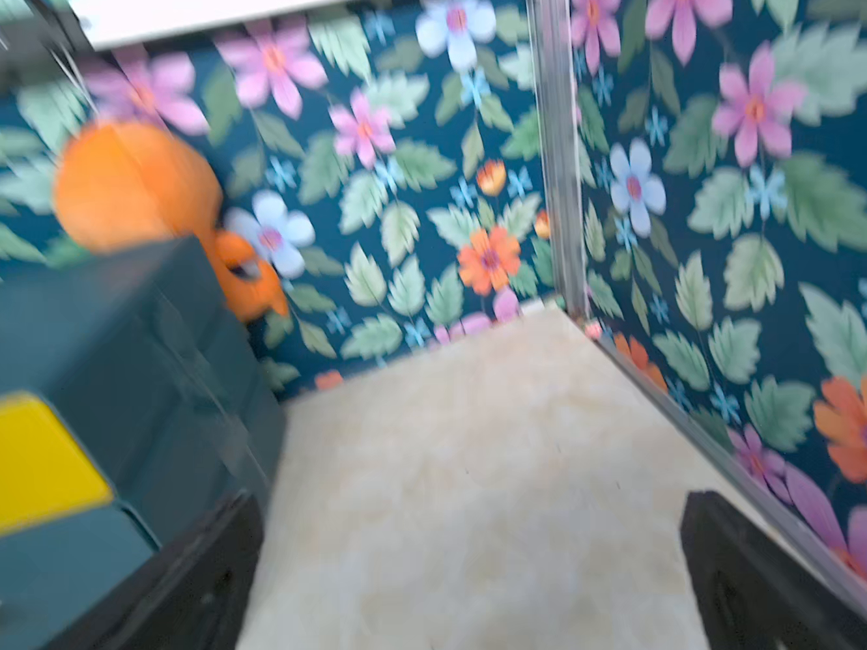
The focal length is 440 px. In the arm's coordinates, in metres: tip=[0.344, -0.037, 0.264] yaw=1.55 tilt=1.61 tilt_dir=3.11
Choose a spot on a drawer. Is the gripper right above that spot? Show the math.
Drawer: at (51, 566)
Where the gripper would land: below the picture
Offset right in the picture ≈ -0.268 m
Offset up in the picture ≈ 0.094 m
Picture right, in the arm's axes = (cos(yaw), sin(yaw)) = (cos(1.55), sin(1.55)) = (0.021, 1.000)
Picture up, in the arm's axes = (-sin(yaw), cos(yaw)) = (-1.000, 0.021)
Move = offset right × picture right + offset up × picture up = -0.268 × (0.021, 1.000) + 0.094 × (-1.000, 0.021) = (-0.100, -0.266) m
Goal = tip + move = (0.344, -0.037) + (-0.100, -0.266) = (0.244, -0.303) m
Length of the move = √((-0.100)² + (-0.266)²) = 0.284 m
Lined up (within 0.02 m)? 0.284 ≥ 0.02, so no
